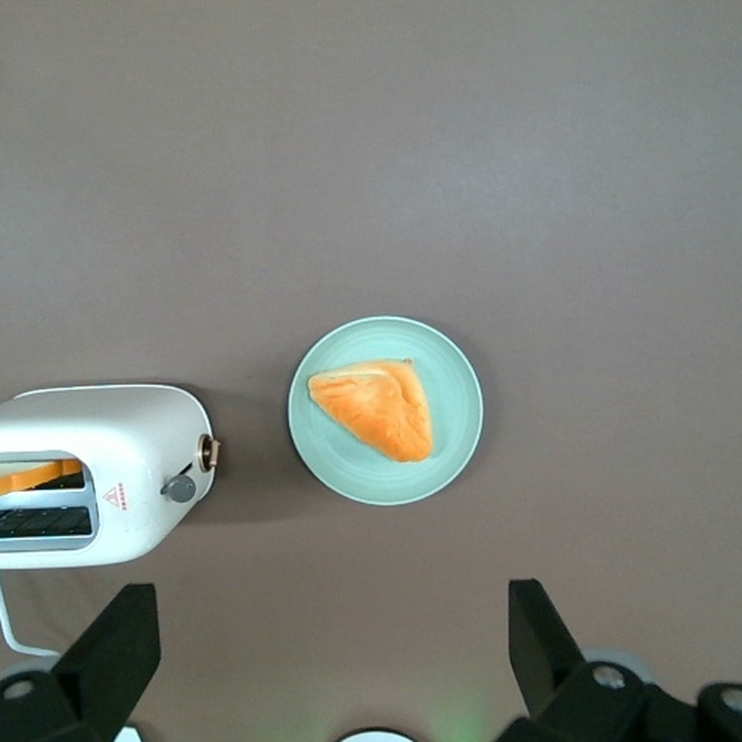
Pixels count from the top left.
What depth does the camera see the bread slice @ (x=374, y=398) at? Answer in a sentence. In camera coordinates, the bread slice @ (x=374, y=398) has a depth of 58.6 cm.
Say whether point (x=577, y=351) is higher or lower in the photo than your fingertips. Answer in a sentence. In the photo, point (x=577, y=351) appears higher than the fingertips.
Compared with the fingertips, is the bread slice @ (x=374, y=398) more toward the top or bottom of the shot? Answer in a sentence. The bread slice @ (x=374, y=398) is nearer the top of the shot than the fingertips.
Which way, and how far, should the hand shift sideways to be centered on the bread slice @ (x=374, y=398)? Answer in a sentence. The left-right offset of the bread slice @ (x=374, y=398) with respect to the end effector is 0.6 cm to the right.
